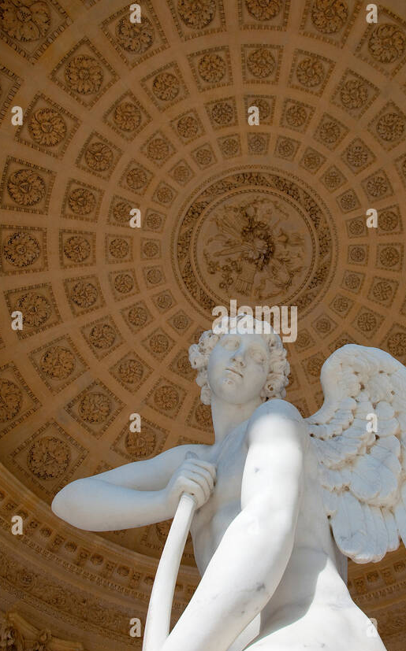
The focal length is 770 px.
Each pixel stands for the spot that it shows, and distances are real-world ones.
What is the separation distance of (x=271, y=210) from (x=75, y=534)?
30.0 feet

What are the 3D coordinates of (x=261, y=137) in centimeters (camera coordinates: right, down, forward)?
(143, -458, 1892)

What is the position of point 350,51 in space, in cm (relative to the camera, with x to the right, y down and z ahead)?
(330, -611, 1728)

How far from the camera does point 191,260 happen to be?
19729mm

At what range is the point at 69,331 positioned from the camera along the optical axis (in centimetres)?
1948

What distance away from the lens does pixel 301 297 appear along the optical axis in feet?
65.1

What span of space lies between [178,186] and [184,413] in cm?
580

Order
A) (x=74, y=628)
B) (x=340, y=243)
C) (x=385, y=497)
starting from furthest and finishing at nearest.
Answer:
(x=340, y=243), (x=74, y=628), (x=385, y=497)

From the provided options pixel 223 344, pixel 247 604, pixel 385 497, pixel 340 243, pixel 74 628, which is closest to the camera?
pixel 247 604

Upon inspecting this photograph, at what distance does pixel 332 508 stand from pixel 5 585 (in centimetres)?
1399

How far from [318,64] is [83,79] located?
5.29m

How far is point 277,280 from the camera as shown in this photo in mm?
19810

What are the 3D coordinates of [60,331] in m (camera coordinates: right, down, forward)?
(-3.52, 0.17, 19.38)

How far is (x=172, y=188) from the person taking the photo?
63.3 feet

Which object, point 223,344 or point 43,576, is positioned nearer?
point 223,344

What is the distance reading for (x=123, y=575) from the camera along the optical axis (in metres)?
17.6

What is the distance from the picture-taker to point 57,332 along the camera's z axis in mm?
19374

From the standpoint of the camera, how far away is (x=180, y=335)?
2019 centimetres

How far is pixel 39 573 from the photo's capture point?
16.9 meters

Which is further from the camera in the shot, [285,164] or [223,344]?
[285,164]

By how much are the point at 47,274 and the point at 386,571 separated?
10654mm

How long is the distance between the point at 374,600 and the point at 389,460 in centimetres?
1382

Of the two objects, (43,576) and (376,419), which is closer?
(376,419)
